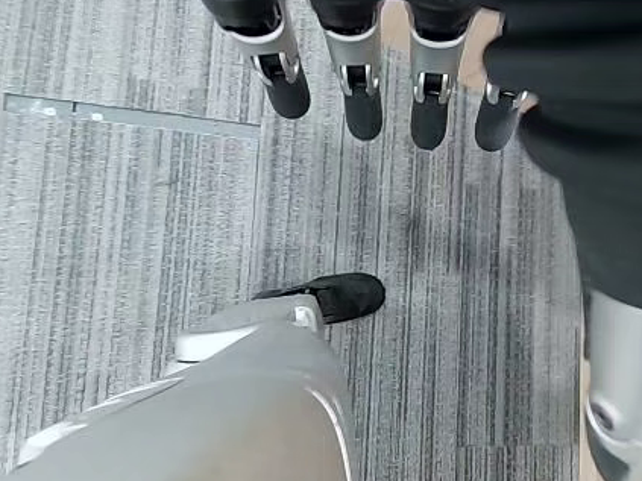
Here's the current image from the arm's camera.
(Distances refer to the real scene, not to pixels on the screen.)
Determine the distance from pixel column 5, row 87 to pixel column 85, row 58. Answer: approximately 10cm
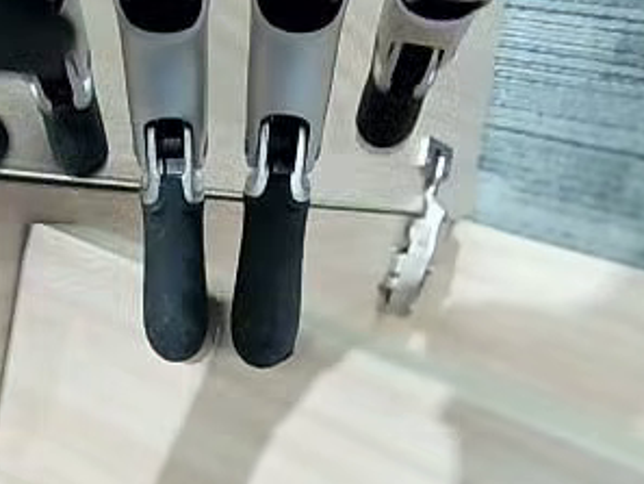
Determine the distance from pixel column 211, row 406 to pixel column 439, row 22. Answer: approximately 12cm
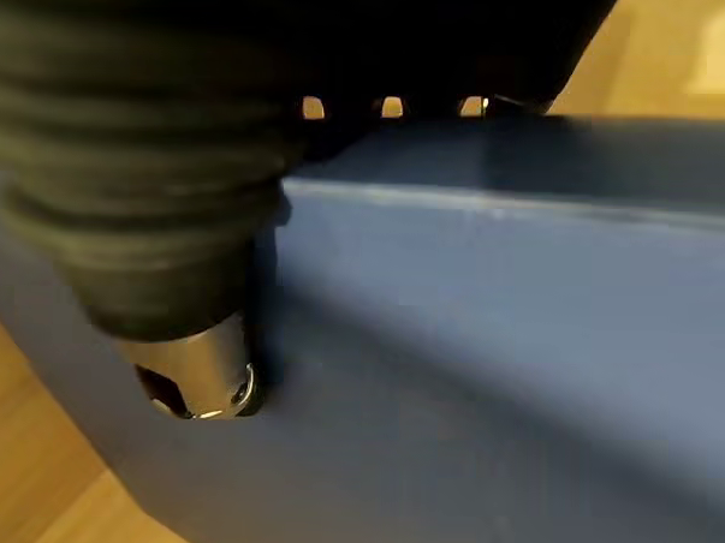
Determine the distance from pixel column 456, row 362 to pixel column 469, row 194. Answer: approximately 3cm
